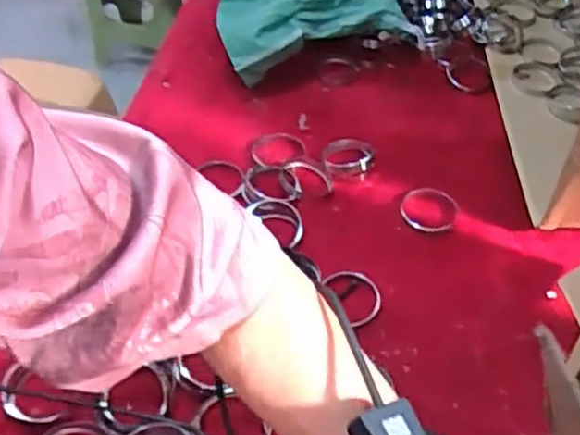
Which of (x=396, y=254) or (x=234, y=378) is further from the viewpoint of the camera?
(x=396, y=254)

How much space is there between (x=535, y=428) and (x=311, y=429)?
37.3 cm

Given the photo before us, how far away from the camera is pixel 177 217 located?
33.4cm

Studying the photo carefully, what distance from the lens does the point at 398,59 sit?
3.482 feet

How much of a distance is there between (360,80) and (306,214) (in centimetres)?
29.9

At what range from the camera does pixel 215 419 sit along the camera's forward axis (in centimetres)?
67.0

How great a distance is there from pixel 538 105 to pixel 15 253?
2.889ft

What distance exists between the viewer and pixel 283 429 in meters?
0.373

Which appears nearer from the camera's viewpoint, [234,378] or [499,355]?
[234,378]

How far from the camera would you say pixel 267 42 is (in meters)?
0.968

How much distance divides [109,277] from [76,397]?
43.3 cm

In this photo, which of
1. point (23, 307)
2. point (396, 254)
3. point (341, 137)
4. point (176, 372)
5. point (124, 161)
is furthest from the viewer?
point (341, 137)

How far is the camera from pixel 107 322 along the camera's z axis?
328 millimetres

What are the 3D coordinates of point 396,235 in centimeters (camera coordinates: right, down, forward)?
(13.4, 2.2, 83.6)

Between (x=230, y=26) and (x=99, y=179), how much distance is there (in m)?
0.721

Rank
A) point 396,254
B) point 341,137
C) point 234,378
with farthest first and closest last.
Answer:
point 341,137 > point 396,254 > point 234,378

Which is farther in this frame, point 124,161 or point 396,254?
point 396,254

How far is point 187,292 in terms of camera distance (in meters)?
0.346

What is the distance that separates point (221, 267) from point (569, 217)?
563 mm

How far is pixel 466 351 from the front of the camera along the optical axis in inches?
28.30

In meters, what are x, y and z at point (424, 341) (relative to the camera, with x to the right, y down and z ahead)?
(0.146, 0.133, 0.727)

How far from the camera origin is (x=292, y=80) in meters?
1.017

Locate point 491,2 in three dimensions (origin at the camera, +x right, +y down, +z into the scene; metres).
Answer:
(0.348, -0.371, 1.105)
